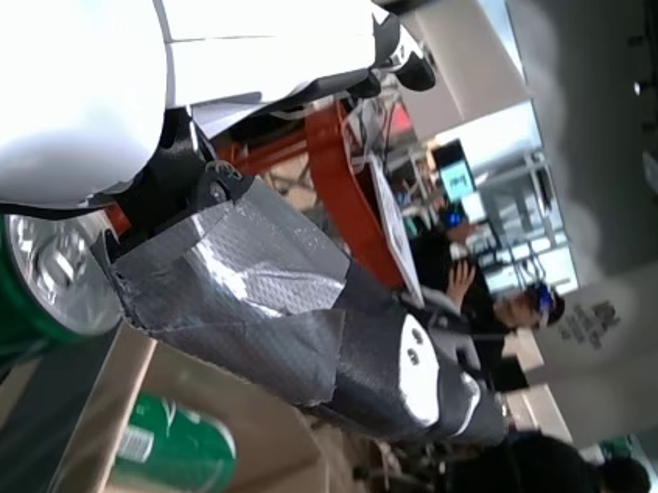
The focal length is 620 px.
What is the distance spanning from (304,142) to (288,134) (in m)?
0.090

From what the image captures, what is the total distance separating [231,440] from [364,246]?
988mm

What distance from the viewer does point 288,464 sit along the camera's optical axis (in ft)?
1.391

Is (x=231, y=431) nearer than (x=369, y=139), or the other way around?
(x=231, y=431)

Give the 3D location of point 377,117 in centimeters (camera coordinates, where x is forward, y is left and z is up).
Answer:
(160.2, -12.2, 33.2)

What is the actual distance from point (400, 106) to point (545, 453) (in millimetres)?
1840

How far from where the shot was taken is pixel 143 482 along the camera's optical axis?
0.327m

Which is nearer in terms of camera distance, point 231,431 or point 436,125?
point 231,431

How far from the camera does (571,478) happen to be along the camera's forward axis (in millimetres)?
2605

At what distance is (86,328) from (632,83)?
5476mm

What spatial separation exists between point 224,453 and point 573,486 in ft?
8.574

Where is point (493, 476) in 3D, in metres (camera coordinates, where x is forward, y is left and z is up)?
(2.783, -0.742, -1.039)

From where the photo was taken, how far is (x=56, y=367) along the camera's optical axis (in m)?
0.286

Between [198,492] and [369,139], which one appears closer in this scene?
[198,492]

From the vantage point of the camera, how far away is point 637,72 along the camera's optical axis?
4.881 m

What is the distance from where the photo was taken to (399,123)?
5.381 feet

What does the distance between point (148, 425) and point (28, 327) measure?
0.514 feet

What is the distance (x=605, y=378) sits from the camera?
4.773m

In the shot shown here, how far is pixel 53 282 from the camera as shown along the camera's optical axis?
0.171 m

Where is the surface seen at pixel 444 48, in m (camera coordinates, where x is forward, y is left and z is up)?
(1.672, -0.306, 0.528)

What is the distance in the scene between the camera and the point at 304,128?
55.15 inches
